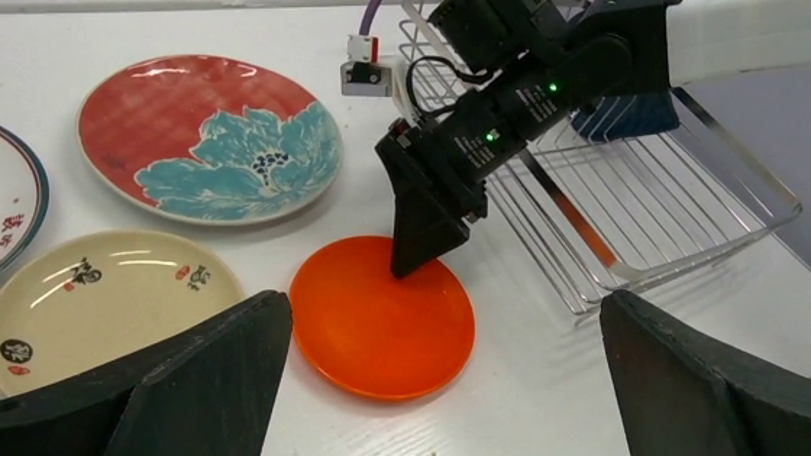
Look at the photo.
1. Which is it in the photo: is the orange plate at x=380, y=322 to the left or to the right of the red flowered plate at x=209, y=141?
Right.
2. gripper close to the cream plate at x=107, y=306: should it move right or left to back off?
Right.
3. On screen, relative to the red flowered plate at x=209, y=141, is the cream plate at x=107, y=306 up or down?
Down.
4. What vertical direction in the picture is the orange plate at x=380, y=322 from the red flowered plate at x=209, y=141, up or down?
Down.
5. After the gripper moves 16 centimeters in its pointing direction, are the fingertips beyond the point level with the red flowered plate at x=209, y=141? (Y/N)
N.
